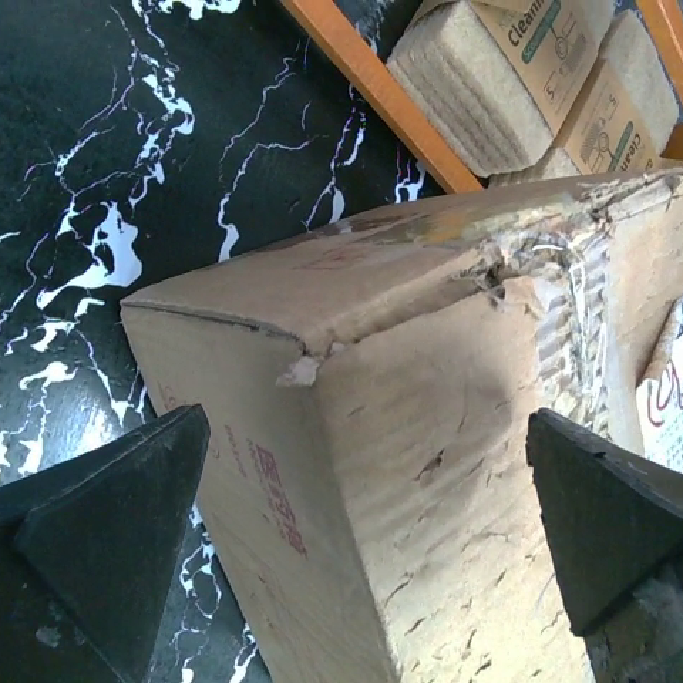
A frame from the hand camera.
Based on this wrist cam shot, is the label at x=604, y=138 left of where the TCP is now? No
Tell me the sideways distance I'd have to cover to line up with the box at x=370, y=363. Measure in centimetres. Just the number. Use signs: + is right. 0.2
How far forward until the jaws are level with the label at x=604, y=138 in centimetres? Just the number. 26.8
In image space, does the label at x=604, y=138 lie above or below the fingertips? Above
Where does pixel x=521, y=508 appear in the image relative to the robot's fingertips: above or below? Below
